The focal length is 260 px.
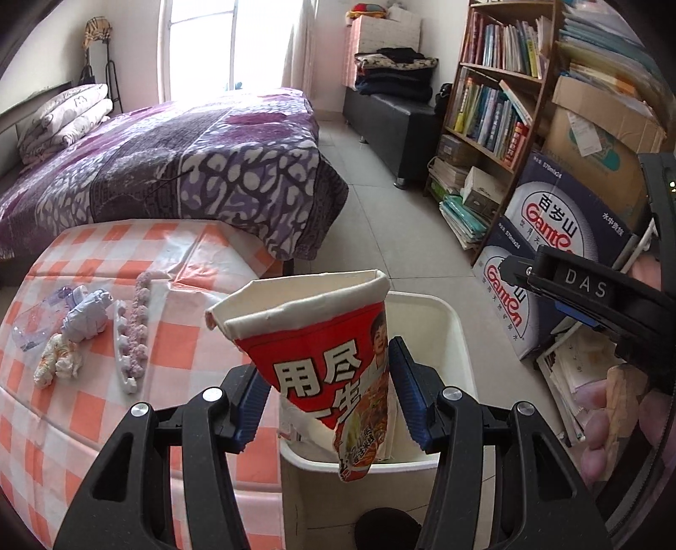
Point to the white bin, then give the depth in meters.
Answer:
(440, 305), 0.345 meters

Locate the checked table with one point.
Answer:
(106,246)

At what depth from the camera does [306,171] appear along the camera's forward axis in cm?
47.6

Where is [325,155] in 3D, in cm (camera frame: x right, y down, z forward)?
(-4.1, -73.7, 141.8)

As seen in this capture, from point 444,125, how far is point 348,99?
1.305 metres

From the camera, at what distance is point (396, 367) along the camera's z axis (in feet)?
0.319

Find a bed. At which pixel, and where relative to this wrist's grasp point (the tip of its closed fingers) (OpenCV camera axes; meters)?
(169, 161), offset (-0.334, -0.278, 0.286)

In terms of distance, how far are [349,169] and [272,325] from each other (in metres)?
1.378

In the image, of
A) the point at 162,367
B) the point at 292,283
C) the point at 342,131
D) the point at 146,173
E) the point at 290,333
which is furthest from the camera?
the point at 342,131

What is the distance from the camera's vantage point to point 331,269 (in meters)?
0.754

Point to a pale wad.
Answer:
(87, 315)

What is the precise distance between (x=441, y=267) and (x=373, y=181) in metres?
0.618

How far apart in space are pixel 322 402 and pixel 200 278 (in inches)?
12.54

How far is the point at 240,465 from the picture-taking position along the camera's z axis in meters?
0.183

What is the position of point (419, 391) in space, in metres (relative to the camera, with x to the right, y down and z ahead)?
(0.028, 0.036, 0.077)

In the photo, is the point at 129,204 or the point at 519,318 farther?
the point at 519,318

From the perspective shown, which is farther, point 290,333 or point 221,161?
point 221,161

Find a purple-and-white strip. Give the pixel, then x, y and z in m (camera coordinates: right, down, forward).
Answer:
(131, 334), at (-0.243, 0.066, 0.241)

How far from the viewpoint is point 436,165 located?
994 millimetres

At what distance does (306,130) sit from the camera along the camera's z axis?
23.16 inches

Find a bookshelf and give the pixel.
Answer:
(494,106)

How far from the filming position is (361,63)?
122.1 cm

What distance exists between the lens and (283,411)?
0.235 metres
